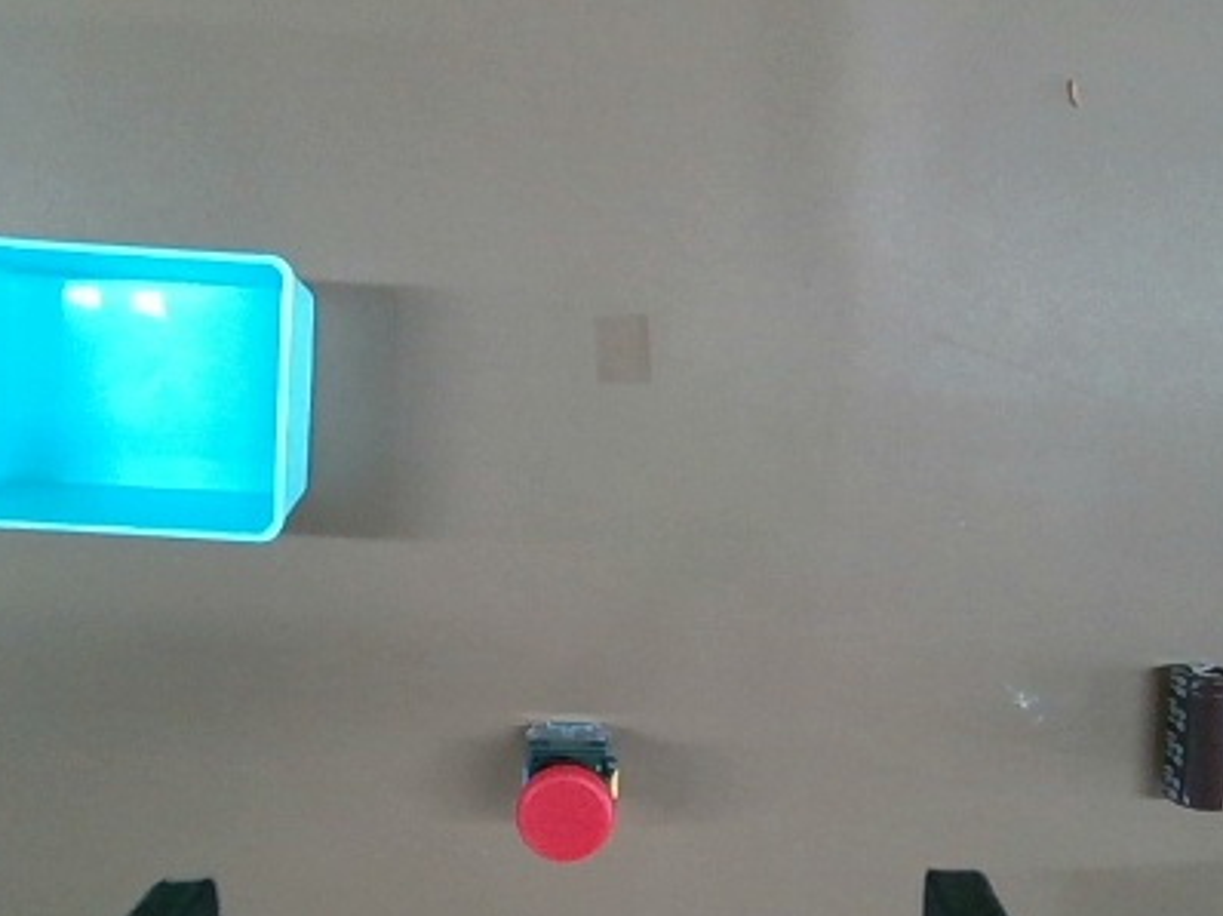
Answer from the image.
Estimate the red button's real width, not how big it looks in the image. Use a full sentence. The red button is roughly 37 millimetres across.
